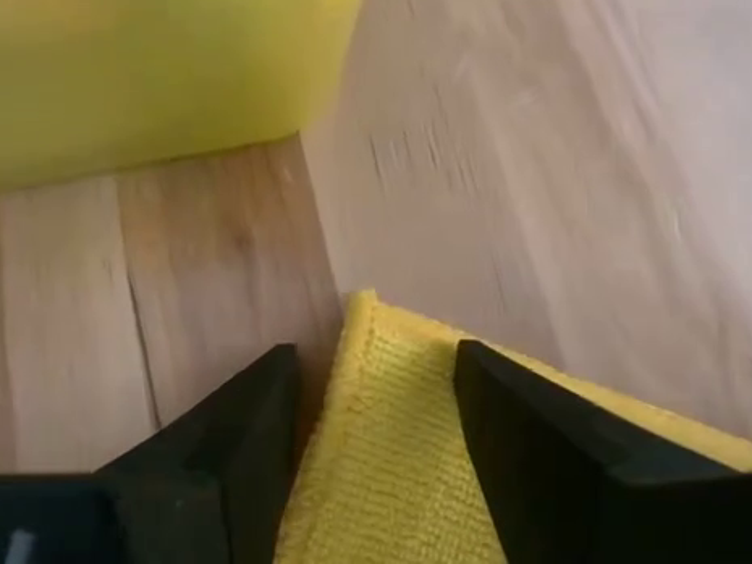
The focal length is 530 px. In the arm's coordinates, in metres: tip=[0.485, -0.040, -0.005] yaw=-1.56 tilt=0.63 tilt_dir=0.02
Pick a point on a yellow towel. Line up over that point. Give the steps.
Yellow towel: at (385, 506)
Where the gripper would land: (382, 365)
Gap right in the image ≈ 0.000 m
Gap up in the image ≈ -0.027 m
Image right, in the arm's axes = (cos(yaw), sin(yaw)) = (cos(-1.56), sin(-1.56)) = (0.011, -1.000)
Image up, in the arm's axes = (-sin(yaw), cos(yaw)) = (1.000, 0.011)
Move = gap right × image right + gap up × image up = 0.000 × (0.011, -1.000) + (-0.027) × (1.000, 0.011) = (-0.027, 0.000) m
Goal = tip + move = (0.485, -0.040) + (-0.027, 0.000) = (0.458, -0.040) m
Length of the move = √((-0.027)² + 0.000²) = 0.027 m
Lined up before the move (within 0.02 m)? 0.027 ≥ 0.02, so no
